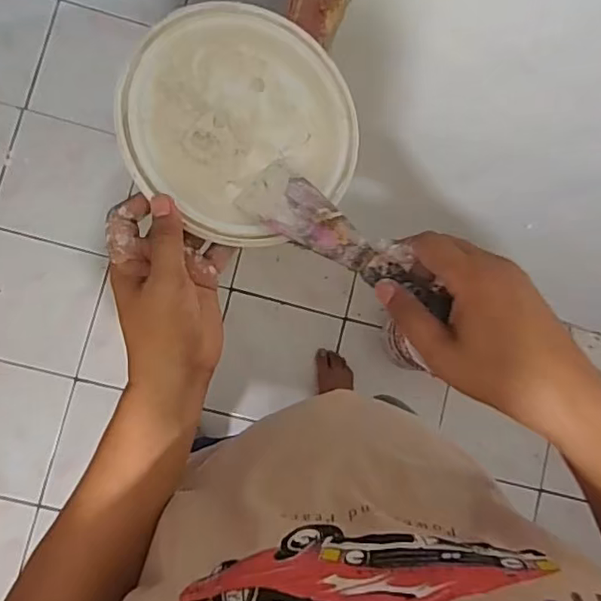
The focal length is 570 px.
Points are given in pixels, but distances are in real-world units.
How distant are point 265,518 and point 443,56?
422 mm

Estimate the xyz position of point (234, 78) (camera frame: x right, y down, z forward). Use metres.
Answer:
(-0.050, -0.166, 0.426)

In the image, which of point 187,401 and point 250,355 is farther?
point 250,355

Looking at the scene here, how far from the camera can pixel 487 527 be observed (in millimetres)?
349

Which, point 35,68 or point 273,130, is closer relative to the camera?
point 273,130

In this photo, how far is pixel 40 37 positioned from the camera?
146.0 cm

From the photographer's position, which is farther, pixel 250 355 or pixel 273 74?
pixel 250 355

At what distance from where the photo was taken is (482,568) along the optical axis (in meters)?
0.300

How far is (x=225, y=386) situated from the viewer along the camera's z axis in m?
1.389

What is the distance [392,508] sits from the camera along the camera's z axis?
36.4 cm

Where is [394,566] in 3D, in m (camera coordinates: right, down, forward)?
(0.050, 0.142, 0.309)

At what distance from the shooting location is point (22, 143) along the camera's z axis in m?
1.420

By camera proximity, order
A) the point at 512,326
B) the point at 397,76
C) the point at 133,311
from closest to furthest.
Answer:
1. the point at 512,326
2. the point at 133,311
3. the point at 397,76

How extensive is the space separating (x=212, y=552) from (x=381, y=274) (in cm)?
20.0

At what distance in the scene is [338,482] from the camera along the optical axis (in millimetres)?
387

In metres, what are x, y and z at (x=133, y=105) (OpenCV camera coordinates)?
(-0.116, -0.136, 0.394)

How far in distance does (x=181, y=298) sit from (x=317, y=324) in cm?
109.7

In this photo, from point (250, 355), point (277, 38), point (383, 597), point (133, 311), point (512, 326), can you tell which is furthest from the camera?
point (250, 355)

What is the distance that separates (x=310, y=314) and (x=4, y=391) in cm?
79.0

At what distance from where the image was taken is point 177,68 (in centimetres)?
41.0

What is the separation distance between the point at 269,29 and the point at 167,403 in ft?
0.944

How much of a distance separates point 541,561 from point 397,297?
0.166 metres

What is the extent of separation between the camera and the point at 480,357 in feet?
1.080
